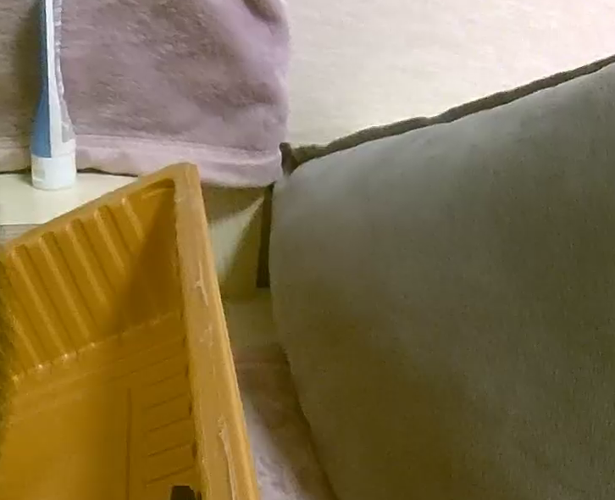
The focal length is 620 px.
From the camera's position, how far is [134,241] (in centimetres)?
30.1

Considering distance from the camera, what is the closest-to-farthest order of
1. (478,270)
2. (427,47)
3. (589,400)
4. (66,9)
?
(589,400) < (478,270) < (66,9) < (427,47)

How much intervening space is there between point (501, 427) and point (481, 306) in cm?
4.4

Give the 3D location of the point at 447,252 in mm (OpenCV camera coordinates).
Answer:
(55, 0, 247)

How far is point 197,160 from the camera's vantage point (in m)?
0.399

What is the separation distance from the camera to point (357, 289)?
285mm

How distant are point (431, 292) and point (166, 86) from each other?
224 millimetres

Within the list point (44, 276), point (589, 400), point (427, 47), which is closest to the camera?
point (589, 400)

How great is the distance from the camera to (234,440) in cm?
11.9

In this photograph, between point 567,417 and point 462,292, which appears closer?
point 567,417

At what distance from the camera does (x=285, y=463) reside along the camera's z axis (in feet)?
1.029

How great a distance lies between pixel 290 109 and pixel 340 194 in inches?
5.86

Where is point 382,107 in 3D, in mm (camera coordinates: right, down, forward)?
(58, -108, 475)

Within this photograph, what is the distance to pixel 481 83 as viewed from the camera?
0.484 meters

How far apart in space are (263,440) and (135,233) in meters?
0.127

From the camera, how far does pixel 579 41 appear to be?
48.6cm

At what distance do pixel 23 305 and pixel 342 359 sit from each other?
0.520 ft

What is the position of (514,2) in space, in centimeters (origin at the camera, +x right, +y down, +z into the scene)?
(16.6, -19.7, 46.1)

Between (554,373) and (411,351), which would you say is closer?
(554,373)

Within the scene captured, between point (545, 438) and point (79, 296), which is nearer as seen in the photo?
point (545, 438)

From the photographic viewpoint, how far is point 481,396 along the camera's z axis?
0.716ft

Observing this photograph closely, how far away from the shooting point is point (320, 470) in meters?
0.311

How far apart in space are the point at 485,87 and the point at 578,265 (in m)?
0.319
